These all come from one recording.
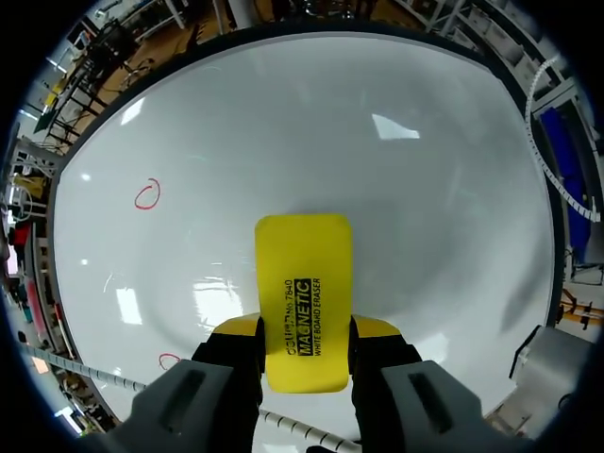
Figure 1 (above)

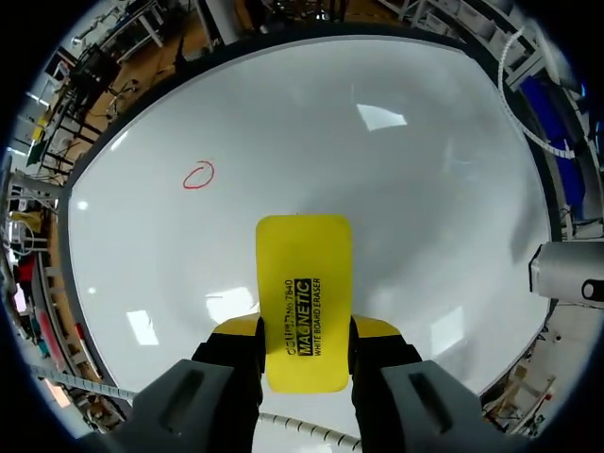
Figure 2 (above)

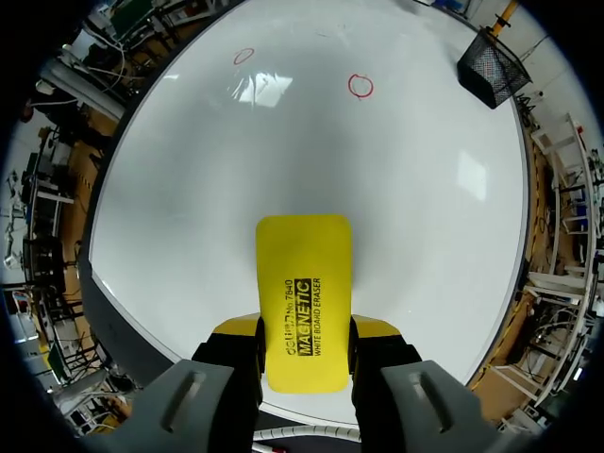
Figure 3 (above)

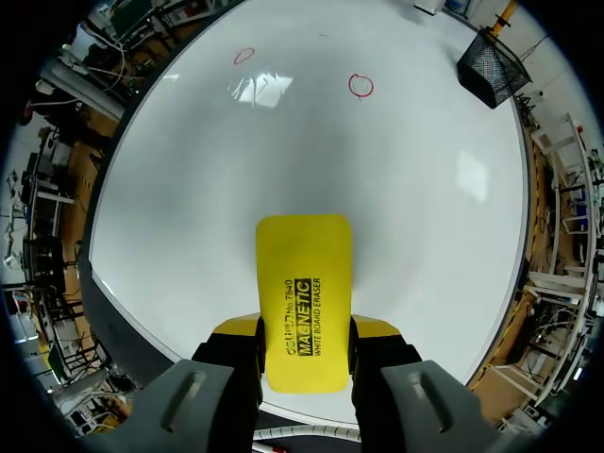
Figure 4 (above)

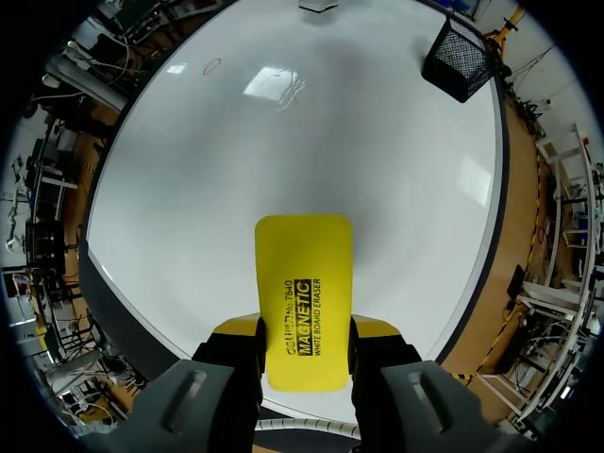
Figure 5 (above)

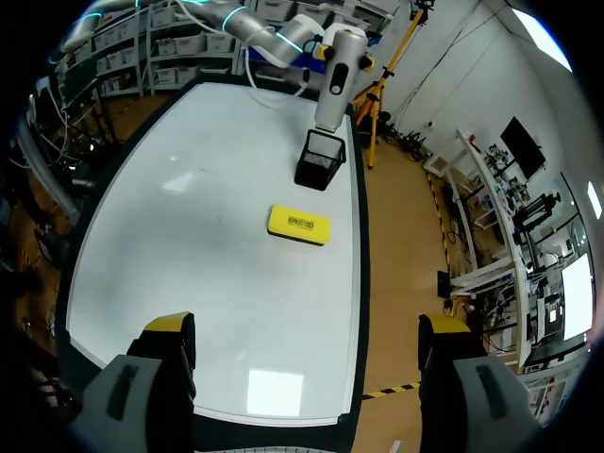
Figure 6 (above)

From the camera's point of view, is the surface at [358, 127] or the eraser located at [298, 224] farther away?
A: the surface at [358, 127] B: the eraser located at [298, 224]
A
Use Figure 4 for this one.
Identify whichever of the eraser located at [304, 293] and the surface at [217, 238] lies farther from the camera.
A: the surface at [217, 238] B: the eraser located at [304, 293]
A
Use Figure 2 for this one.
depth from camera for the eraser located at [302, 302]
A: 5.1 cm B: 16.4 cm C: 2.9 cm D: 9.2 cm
D
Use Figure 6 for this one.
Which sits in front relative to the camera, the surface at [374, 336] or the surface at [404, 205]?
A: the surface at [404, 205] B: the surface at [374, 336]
B
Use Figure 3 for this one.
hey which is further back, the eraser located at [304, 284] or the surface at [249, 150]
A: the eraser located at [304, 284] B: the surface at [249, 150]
B
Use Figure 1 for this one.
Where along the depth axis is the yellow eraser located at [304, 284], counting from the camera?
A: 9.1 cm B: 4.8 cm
A
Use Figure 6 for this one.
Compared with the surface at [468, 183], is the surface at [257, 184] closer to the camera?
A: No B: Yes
B
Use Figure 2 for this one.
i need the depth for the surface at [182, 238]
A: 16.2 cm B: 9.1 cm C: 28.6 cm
A
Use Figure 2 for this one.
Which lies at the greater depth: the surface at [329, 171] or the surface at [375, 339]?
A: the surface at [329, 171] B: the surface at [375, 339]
A
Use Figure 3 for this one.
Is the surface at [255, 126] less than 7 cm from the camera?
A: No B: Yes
A
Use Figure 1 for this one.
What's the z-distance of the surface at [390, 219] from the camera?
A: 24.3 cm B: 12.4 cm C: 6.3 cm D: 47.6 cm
B
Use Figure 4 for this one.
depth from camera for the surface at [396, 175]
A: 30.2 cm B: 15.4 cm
B
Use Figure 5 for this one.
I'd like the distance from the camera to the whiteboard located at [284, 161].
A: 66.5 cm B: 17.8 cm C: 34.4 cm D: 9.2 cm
B
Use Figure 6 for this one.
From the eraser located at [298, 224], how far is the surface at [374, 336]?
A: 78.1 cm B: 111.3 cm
B
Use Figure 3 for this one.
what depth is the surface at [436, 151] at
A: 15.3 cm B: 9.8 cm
A
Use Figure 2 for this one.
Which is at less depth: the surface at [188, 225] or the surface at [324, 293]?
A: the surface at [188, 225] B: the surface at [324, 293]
B
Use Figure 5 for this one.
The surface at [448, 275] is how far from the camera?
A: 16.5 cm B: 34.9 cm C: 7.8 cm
A
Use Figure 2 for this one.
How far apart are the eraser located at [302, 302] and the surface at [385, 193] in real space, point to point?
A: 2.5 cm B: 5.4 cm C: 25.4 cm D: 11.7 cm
D
